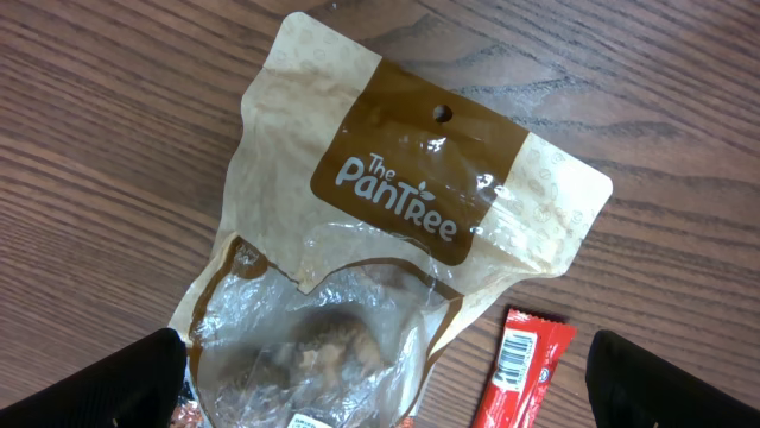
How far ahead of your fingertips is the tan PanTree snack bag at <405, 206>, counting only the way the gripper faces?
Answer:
I'd say 6.9cm.
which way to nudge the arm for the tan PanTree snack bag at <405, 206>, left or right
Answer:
Should be right.
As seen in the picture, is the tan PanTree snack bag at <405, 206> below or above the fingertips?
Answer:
The tan PanTree snack bag at <405, 206> appears above the fingertips in the picture.
